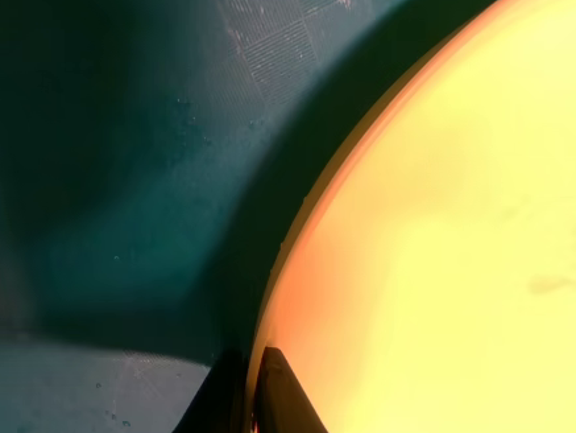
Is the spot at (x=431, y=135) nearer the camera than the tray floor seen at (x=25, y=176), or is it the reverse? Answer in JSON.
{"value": "tray floor seen at (x=25, y=176)"}
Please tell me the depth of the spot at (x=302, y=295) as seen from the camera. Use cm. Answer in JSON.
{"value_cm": 9.9}
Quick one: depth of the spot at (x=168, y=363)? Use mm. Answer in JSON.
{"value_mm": 96}
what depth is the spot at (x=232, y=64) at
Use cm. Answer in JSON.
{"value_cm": 7.9}
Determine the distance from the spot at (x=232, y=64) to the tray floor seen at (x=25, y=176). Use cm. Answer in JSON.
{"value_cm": 4.3}
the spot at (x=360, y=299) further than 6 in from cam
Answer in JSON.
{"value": false}
